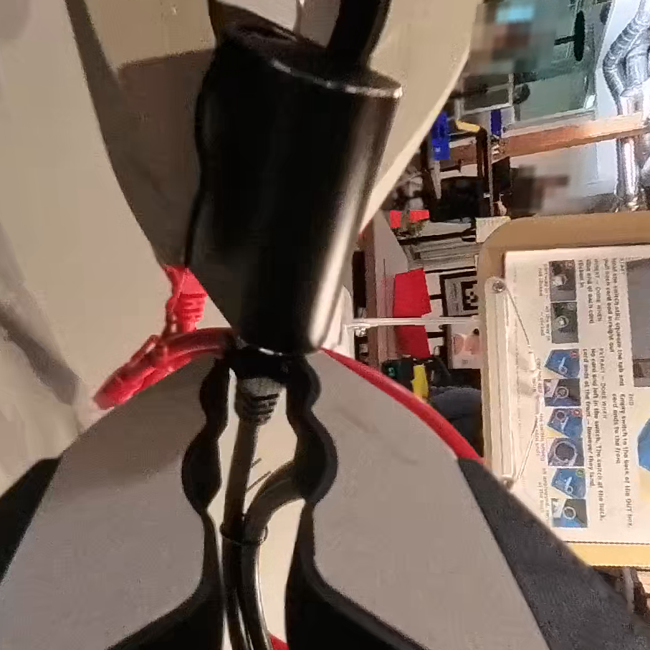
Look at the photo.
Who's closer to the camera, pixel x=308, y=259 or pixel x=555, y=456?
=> pixel x=308, y=259
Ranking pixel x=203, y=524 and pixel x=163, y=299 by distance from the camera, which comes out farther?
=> pixel x=163, y=299
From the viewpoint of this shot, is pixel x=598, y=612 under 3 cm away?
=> No.
